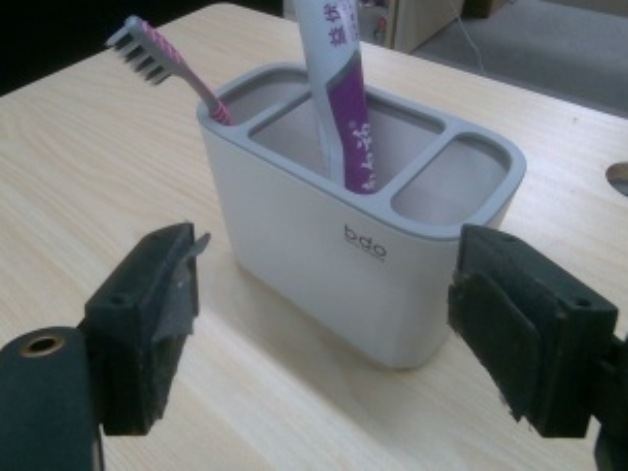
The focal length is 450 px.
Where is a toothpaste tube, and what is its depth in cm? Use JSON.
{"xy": [323, 21], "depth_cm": 19.4}
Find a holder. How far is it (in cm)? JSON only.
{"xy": [350, 250], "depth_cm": 19.0}
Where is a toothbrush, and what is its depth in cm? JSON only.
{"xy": [137, 42], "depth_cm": 17.6}
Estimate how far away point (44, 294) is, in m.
0.291
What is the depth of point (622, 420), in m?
0.063
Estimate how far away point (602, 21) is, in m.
1.971
